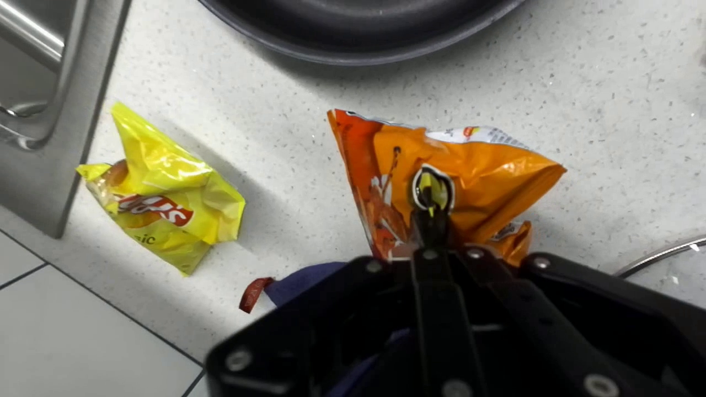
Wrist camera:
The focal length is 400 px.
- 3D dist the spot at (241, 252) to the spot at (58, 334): 0.19 metres
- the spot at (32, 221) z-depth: 0.41 metres
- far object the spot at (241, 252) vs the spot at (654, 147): the spot at (241, 252)
